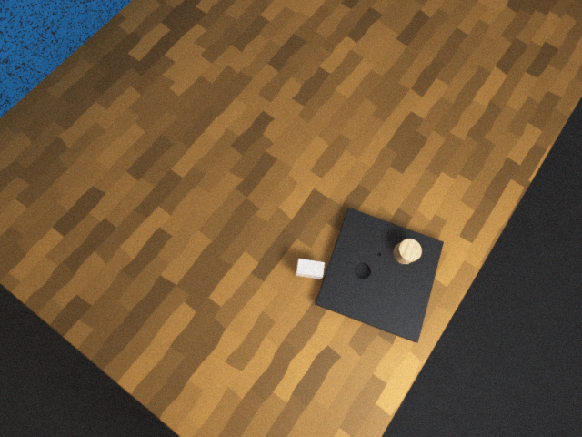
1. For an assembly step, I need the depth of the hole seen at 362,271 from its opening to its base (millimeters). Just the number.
13
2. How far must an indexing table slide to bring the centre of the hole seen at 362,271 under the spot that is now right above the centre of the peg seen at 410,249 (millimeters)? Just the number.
88
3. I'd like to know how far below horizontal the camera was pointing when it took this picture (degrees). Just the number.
74
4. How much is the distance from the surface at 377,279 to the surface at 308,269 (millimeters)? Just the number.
133
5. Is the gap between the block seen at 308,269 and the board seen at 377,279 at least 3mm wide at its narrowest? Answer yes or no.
yes
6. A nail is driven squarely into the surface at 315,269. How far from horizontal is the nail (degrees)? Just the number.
90
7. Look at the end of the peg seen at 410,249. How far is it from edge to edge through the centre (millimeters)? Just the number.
41
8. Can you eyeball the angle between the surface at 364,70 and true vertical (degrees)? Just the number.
90
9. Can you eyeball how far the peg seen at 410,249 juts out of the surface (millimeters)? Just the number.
35
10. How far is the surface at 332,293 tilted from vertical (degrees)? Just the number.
90
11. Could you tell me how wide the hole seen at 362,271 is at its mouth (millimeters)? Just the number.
31
